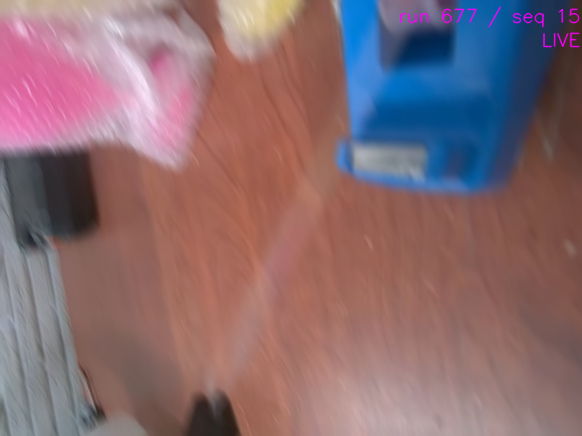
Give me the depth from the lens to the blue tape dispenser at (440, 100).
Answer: Roughly 4.8in from the viewpoint.
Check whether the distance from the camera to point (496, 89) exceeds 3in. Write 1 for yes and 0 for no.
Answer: 1
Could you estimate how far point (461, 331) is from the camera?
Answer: I'd estimate 6.1in.
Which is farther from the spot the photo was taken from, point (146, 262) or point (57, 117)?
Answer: That's point (146, 262).
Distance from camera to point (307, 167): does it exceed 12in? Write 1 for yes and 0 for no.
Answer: 0
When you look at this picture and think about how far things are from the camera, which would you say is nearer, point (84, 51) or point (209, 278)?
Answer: Point (84, 51), I think.
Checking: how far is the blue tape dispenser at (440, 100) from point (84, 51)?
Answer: ~7.4in
